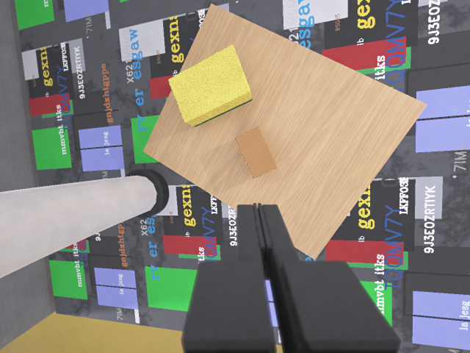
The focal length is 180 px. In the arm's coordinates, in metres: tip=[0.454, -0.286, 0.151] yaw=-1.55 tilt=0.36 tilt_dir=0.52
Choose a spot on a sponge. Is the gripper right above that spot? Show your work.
Sponge: pixel (211, 87)
Going straight down, the gripper lands at: (265, 179)
Gap right in the picture ~ -0.077 m
Gap up in the picture ~ 0.138 m
Picture right, in the arm's axes = (cos(yaw), sin(yaw)) = (cos(-1.55), sin(-1.55)) = (0.021, -1.000)
Picture up, in the arm's axes = (-sin(yaw), cos(yaw)) = (1.000, 0.021)
Move = gap right * picture right + gap up * picture up = -0.077 * (0.021, -1.000) + 0.138 * (1.000, 0.021) = (0.136, 0.080) m
New position = tip + move = (0.454, -0.286) + (0.136, 0.080) = (0.590, -0.206) m
Distance to move = sqrt(0.136**2 + 0.080**2) = 0.158 m
Lined up (within 0.02 m)? 0.158 >= 0.02, so no
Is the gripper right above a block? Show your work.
Block: pixel (255, 152)
Going straight down, the gripper lands at: (265, 179)
Gap right in the picture ~ -0.013 m
Gap up in the picture ~ 0.043 m
Picture right, in the arm's axes = (cos(yaw), sin(yaw)) = (cos(-1.55), sin(-1.55)) = (0.021, -1.000)
Picture up, in the arm's axes = (-sin(yaw), cos(yaw)) = (1.000, 0.021)
Move = gap right * picture right + gap up * picture up = -0.013 * (0.021, -1.000) + 0.043 * (1.000, 0.021) = (0.043, 0.014) m
New position = tip + move = (0.454, -0.286) + (0.043, 0.014) = (0.497, -0.272) m
Distance to move = sqrt(0.043**2 + 0.014**2) = 0.045 m
Lined up (within 0.02 m)? 0.045 >= 0.02, so no
